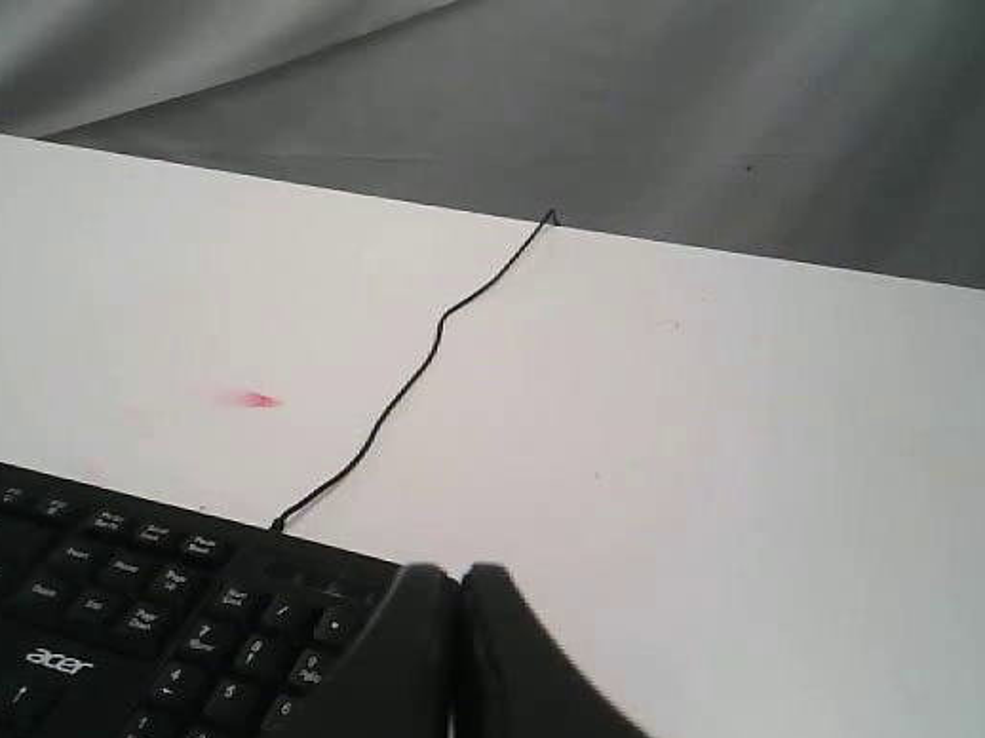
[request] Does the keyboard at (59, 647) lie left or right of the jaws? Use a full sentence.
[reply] Relative to the gripper, the keyboard at (59, 647) is on the left.
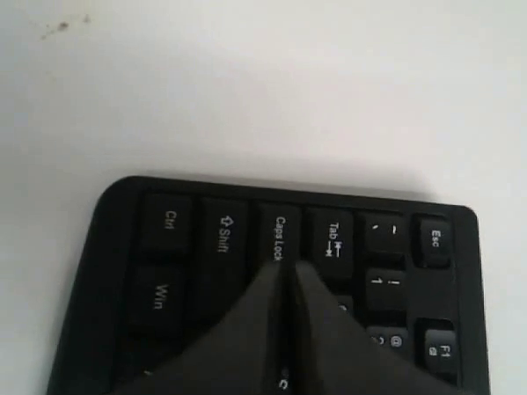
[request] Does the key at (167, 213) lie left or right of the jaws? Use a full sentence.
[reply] Relative to the gripper, the key at (167, 213) is on the left.
